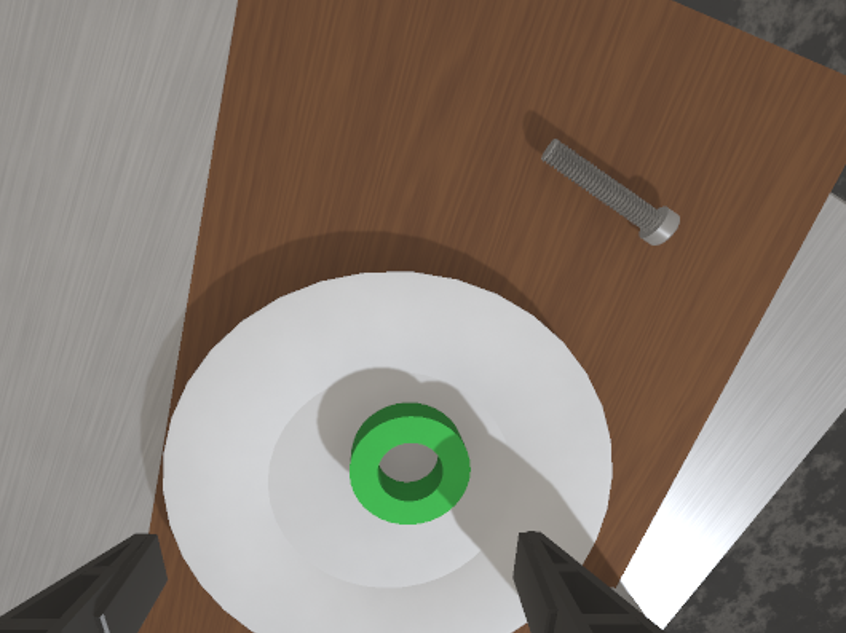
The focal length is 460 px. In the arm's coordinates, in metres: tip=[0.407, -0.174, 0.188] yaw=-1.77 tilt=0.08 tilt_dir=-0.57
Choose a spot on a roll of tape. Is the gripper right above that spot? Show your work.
Roll of tape: pixel (417, 493)
Where the gripper would land: (360, 373)
Offset right in the image ≈ 0.029 m
Offset up in the image ≈ -0.061 m
Image right, in the arm's axes = (cos(yaw), sin(yaw)) = (cos(-1.77), sin(-1.77)) = (-0.198, -0.980)
Image up, in the arm's axes = (-sin(yaw), cos(yaw)) = (0.980, -0.198)
Move = offset right × image right + offset up × image up = 0.029 × (-0.198, -0.980) + (-0.061) × (0.980, -0.198) = (-0.066, -0.016) m
Target = tip + move = (0.407, -0.174) + (-0.066, -0.016) = (0.341, -0.190) m
Distance to move = √((-0.066)² + (-0.016)²) = 0.068 m
Lined up (within 0.02 m)? 0.068 ≥ 0.02, so no
